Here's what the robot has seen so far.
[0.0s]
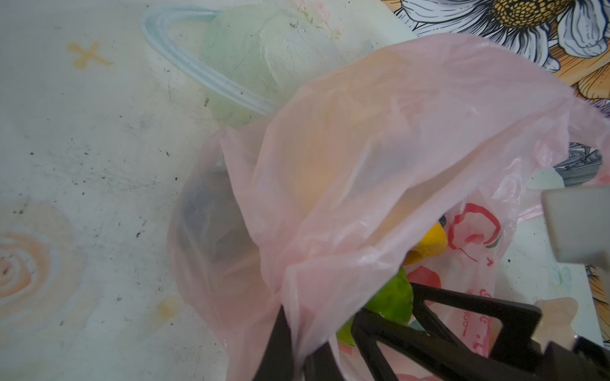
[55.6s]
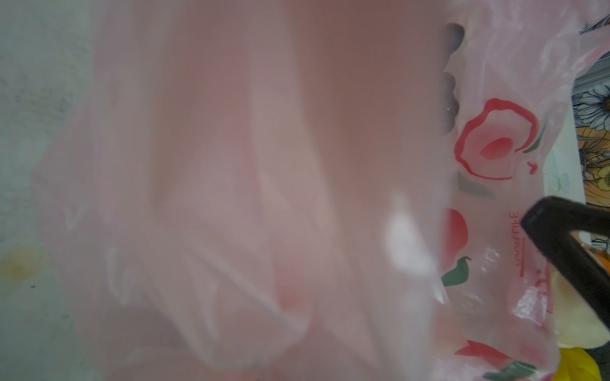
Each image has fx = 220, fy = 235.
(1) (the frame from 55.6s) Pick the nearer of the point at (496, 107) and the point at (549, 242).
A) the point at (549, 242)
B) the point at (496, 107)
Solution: A
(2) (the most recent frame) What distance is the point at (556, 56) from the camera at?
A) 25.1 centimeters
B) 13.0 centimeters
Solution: B
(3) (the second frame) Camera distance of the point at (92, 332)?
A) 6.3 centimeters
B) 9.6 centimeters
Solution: B
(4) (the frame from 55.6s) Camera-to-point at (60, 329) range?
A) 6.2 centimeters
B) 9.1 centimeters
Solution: B
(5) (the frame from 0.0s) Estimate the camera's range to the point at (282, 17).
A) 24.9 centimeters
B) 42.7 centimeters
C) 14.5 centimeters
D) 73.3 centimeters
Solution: A
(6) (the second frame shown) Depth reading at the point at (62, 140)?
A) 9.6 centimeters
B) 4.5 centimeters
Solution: A
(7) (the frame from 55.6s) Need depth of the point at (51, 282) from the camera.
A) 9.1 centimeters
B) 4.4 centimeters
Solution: A
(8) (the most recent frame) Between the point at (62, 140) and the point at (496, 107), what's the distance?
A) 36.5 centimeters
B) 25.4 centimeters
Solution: B
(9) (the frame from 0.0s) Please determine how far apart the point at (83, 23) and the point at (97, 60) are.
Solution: 2.9 centimeters.
